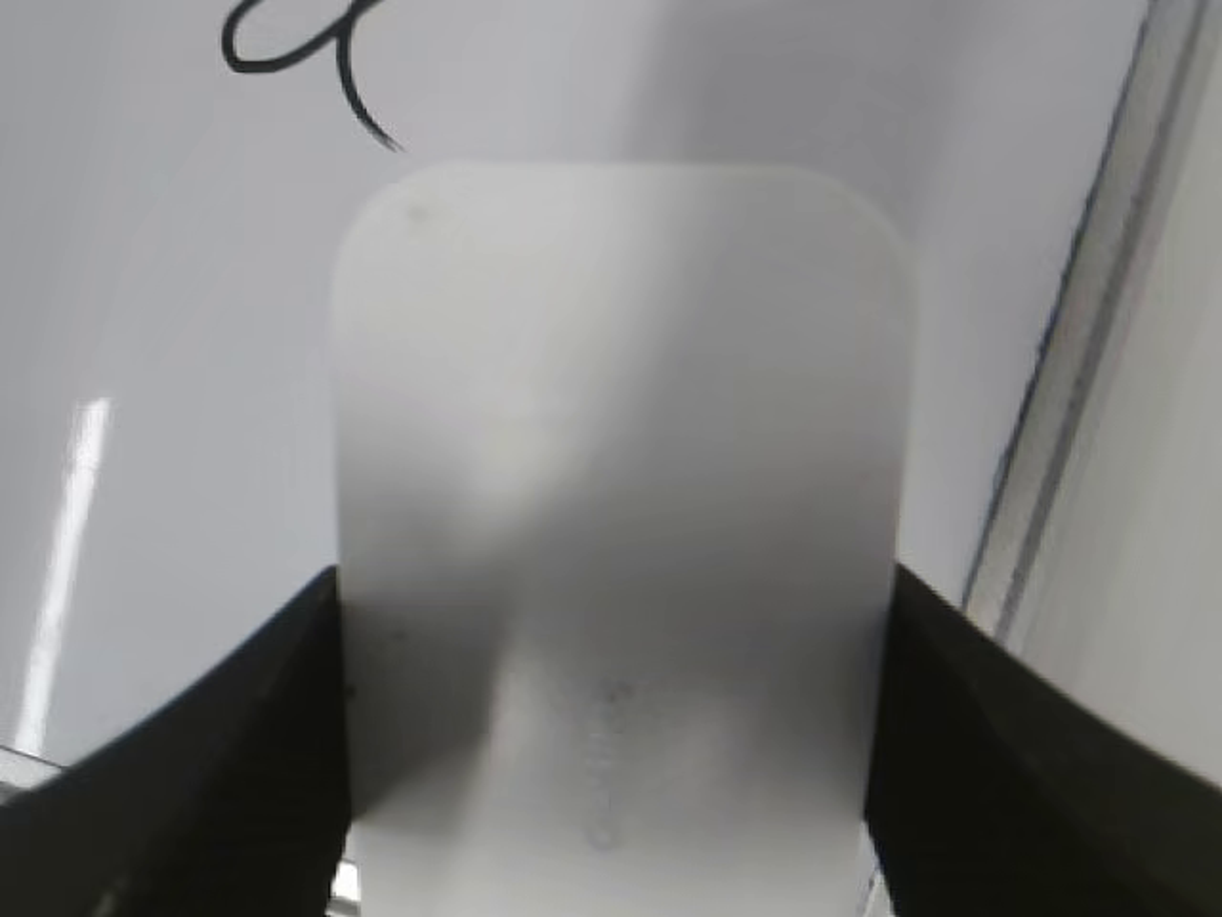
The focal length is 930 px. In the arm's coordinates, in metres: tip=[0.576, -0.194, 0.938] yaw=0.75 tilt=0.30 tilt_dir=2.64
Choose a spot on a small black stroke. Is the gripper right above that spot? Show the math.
Small black stroke: at (340, 29)
Where the gripper would land: (606, 620)
Offset right in the picture ~ -0.087 m
Offset up in the picture ~ 0.114 m
Picture right, in the arm's axes = (cos(yaw), sin(yaw)) = (cos(0.75), sin(0.75)) = (0.732, 0.682)
Picture up, in the arm's axes = (-sin(yaw), cos(yaw)) = (-0.682, 0.732)
Move = offset right * picture right + offset up * picture up = -0.087 * (0.732, 0.682) + 0.114 * (-0.682, 0.732) = (-0.141, 0.024) m
New position = tip + move = (0.576, -0.194) + (-0.141, 0.024) = (0.435, -0.170) m
Length of the move = sqrt((-0.141)**2 + 0.024**2) = 0.143 m
Lined up (within 0.02 m)? 0.143 >= 0.02, so no
